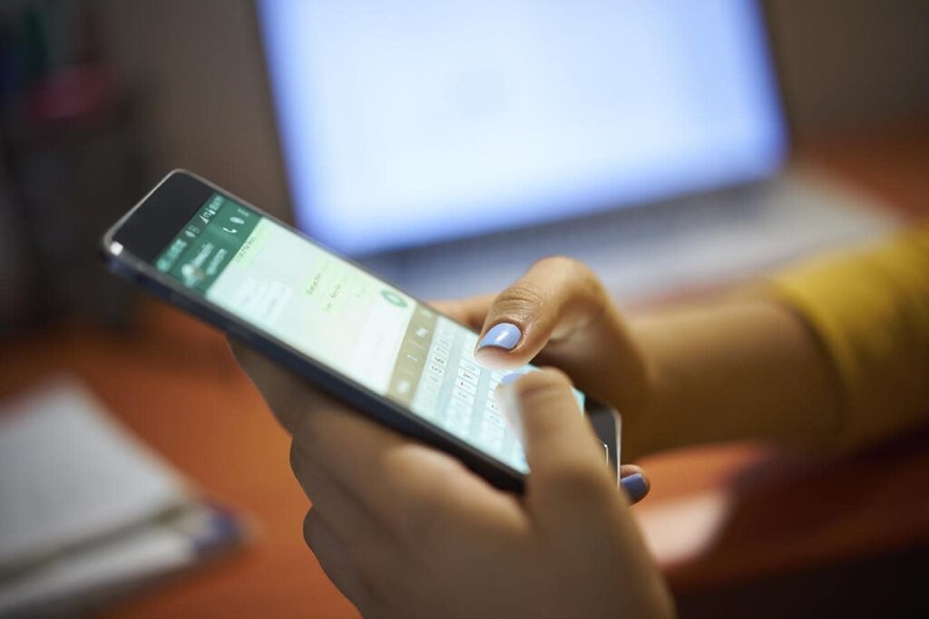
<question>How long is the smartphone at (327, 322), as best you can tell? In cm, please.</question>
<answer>Best guess, 14.0 centimetres.</answer>
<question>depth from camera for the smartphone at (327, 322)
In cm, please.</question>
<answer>Around 30.2 centimetres.</answer>
